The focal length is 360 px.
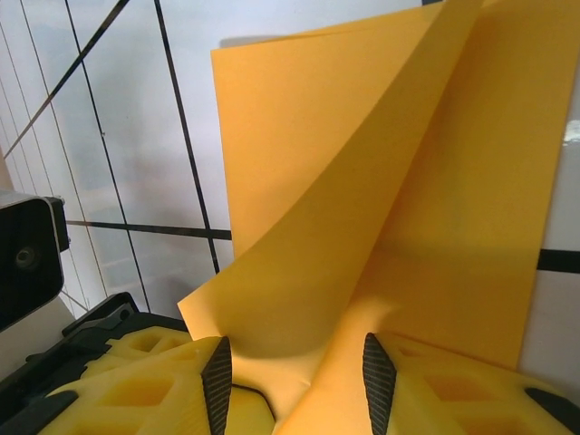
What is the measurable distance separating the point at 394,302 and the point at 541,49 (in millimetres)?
59

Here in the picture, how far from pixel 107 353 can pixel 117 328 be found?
15 millimetres

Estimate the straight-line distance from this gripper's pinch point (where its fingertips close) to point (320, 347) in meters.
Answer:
0.007

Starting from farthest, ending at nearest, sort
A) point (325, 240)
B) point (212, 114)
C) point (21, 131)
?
point (21, 131), point (212, 114), point (325, 240)

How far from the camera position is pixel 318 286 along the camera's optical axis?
0.290ft

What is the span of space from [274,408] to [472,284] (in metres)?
0.076

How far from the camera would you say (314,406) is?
0.118 meters

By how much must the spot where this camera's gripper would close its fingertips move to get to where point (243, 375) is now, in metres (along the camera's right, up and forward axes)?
(-0.016, -0.013, 0.017)

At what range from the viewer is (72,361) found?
135 mm

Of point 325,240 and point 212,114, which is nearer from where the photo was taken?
point 325,240

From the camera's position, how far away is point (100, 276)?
30.5 cm

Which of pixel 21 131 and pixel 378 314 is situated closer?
pixel 378 314

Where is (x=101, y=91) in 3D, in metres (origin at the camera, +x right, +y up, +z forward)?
(-0.102, 0.071, 0.192)

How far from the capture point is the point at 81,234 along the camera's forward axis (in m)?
0.314

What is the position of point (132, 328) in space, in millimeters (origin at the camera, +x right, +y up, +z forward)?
(-64, -44, 145)

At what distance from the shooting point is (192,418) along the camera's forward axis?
0.063m

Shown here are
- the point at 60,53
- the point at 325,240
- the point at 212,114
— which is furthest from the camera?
the point at 60,53

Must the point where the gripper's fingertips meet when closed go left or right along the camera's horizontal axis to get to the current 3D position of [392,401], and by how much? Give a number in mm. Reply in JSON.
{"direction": "right", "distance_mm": 18}

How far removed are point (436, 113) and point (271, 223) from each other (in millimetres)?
60

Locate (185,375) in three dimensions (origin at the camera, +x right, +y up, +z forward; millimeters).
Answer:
(-20, -30, 69)

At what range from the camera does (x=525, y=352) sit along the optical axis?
0.069 metres

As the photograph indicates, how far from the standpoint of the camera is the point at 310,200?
0.081 meters

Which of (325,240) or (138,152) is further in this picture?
(138,152)

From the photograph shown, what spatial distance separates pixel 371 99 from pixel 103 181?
0.673 feet

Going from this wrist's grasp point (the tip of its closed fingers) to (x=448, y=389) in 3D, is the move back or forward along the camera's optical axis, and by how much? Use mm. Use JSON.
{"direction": "back", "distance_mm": 23}

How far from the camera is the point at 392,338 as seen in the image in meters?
0.084

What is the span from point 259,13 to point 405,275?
0.078m
